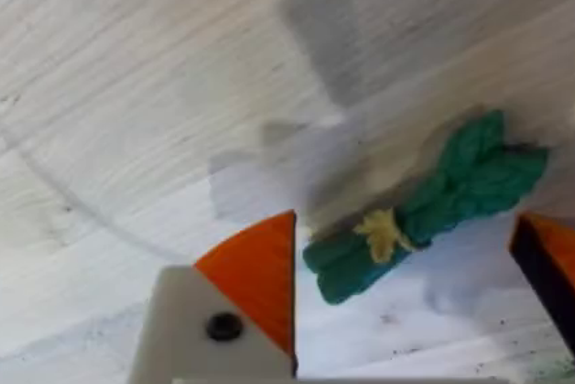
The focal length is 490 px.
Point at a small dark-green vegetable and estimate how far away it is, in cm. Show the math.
Location: (422, 204)
Edge pixels: (321, 294), (515, 144)
Apparent size = √((515 − 321)² + (294 − 144)²) = 245 px
True size ≈ 9.3 cm
Distance from the camera = focal length × true size / apparent size = 490 × 9.3 / 245 = 18.6 cm
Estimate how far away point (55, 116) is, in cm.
19.9
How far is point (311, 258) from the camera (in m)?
0.208
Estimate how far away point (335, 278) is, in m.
0.199
